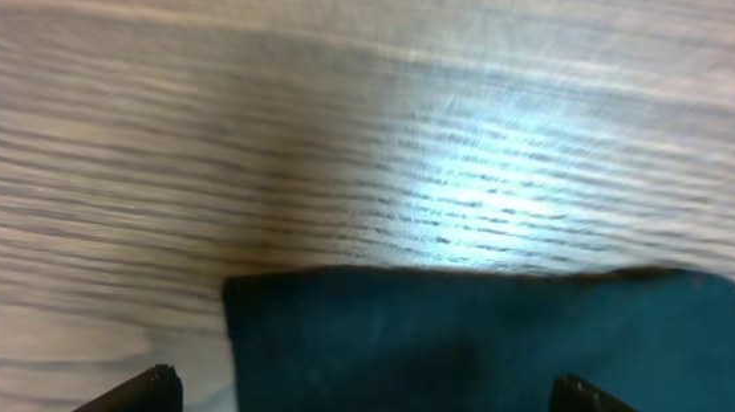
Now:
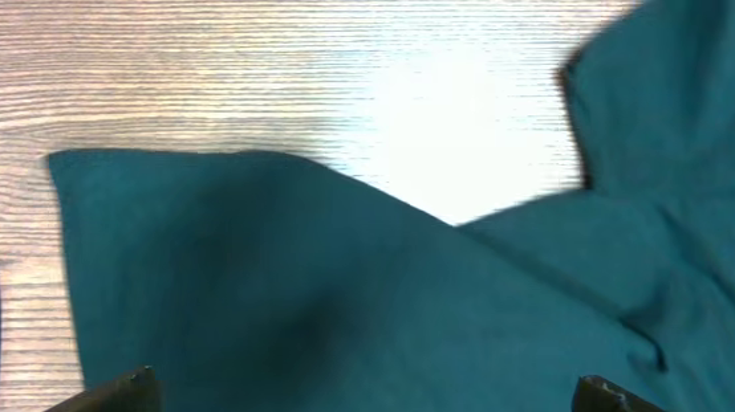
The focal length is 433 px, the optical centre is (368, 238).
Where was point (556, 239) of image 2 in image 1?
out of view
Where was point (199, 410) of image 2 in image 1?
out of view
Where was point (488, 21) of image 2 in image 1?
out of view
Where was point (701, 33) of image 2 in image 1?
out of view
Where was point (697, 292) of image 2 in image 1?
out of view
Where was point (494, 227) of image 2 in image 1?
out of view
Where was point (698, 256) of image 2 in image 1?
out of view
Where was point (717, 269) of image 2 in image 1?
out of view
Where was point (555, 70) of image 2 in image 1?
out of view
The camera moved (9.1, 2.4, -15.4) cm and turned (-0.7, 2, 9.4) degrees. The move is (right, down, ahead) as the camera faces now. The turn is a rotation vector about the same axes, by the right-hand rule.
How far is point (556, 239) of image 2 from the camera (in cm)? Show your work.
Same point in image 1: out of view, so can't triangulate
Depth by eye ≈ 29.8 cm
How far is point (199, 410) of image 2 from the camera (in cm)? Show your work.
Same point in image 1: out of view, so can't triangulate
Depth by eye ≈ 28.9 cm
